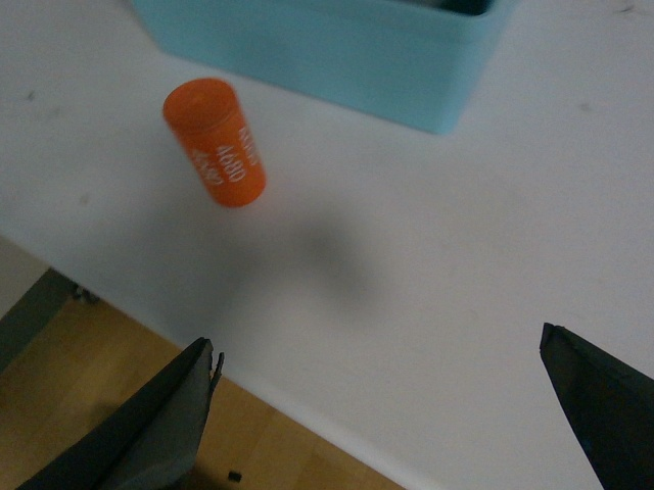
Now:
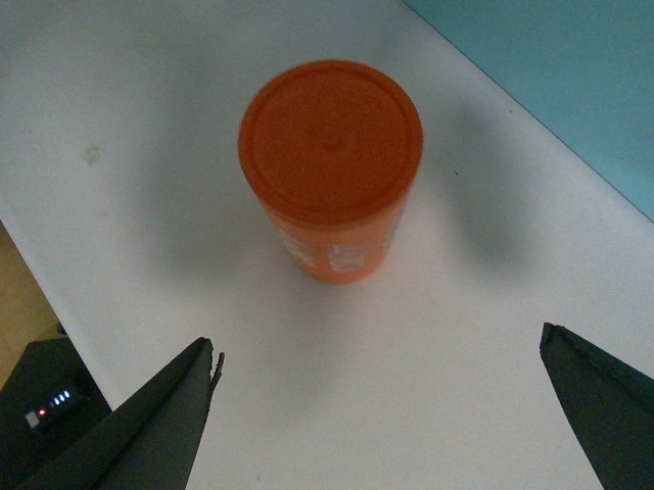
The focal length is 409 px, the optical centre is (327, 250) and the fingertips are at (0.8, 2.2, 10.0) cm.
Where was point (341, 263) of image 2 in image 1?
[231, 169]
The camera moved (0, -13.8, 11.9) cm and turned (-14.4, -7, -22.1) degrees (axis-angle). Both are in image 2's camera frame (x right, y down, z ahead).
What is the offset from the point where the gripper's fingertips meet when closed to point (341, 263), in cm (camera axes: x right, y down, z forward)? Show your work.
Same point in image 1: (231, 169)
Lens distortion: small
Corrected for the turn = (231, 169) rotated by (14.4, 7, 22.1) degrees = (336, 35)
Parallax in y = 35 - 263 = -228 px
Pixels from centre = 35 - 250 = -215 px
Depth = (focal length * move down - pixels from centre * move ahead) / parallax = (409 * (-13.8) - (-215) * 11.9) / (-228) = (-5644.2 - (-2558.5)) / (-228) = -3085.7 / (-228) = 13.5 cm
Right of the camera = (x - centre x) * depth / focal length = (341 - 327) * 13.5 / 409 = 0.5 cm
Down from the camera = (y - centre y) * depth / focal length = (263 - 250) * 13.5 / 409 = 0.4 cm
From the fingertips = (right, down, depth) - fingertips = (0.5, 0.4, 13.5) - (0.8, 2.2, 10.0) = (-0.3, -1.8, 3.5) cm
Between the fingers? no
